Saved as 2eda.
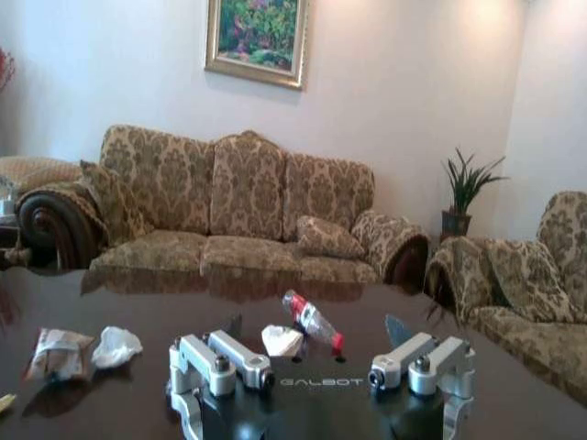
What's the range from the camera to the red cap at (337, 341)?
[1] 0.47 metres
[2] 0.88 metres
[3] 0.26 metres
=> [2]
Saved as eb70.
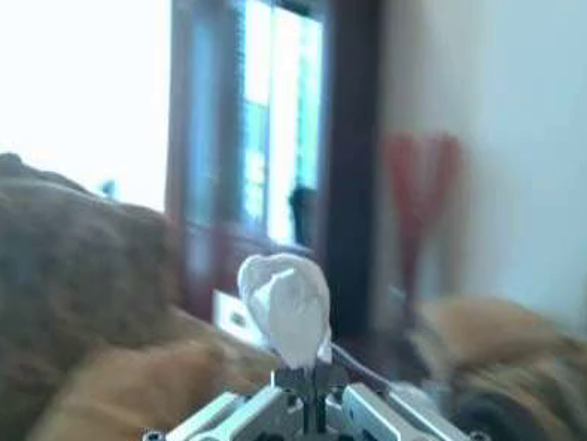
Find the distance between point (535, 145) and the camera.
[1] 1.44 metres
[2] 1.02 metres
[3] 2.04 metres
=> [3]
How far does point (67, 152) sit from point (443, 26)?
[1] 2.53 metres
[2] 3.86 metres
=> [1]
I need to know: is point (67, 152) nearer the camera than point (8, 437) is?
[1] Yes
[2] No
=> [2]
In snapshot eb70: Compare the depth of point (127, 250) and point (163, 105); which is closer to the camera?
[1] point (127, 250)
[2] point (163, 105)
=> [1]
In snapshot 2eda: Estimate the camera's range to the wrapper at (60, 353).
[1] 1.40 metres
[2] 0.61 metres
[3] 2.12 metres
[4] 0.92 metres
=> [2]
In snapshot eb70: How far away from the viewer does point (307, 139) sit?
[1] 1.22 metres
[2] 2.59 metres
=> [2]
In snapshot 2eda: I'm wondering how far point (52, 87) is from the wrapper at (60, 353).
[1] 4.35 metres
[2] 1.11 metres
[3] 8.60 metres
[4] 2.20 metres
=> [4]
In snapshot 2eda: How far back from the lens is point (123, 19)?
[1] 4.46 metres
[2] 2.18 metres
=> [2]
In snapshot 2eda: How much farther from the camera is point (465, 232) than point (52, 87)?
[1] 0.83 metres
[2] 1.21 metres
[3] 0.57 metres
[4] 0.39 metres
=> [3]
